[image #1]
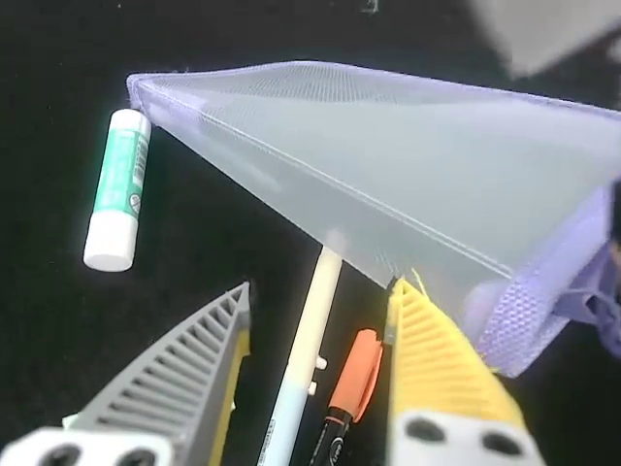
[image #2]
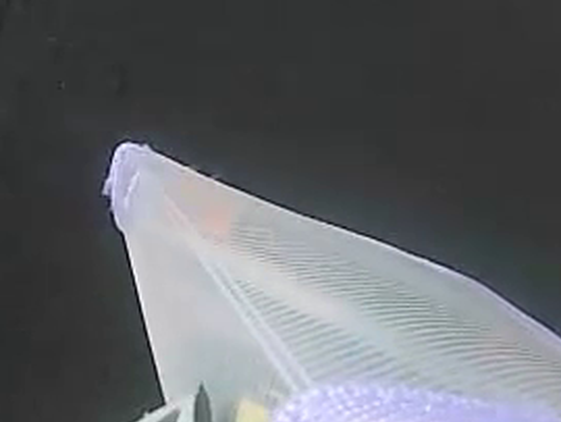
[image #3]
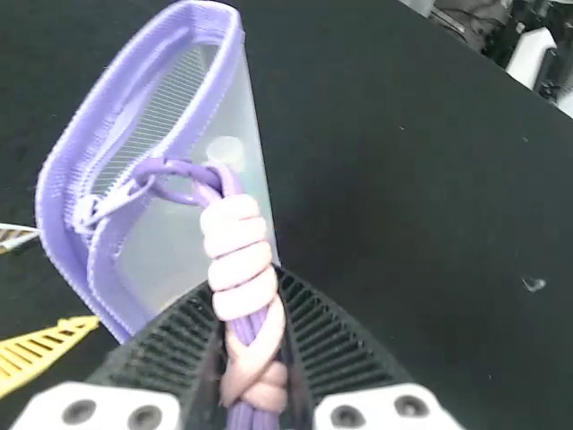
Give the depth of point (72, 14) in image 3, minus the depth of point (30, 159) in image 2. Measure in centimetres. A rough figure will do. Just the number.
5
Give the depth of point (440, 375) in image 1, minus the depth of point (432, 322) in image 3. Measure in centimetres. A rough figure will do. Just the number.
-25
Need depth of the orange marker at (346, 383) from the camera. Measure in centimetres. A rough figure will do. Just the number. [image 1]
20
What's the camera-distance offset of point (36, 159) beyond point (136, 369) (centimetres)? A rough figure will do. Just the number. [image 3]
24
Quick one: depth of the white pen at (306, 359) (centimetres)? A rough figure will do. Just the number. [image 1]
21
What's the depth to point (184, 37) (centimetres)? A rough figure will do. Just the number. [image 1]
31
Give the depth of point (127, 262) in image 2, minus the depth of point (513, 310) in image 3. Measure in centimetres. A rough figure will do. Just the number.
-6
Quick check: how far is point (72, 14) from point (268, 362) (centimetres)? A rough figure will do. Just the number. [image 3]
36
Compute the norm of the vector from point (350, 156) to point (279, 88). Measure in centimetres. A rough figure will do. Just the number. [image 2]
3
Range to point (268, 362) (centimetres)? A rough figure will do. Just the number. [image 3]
10
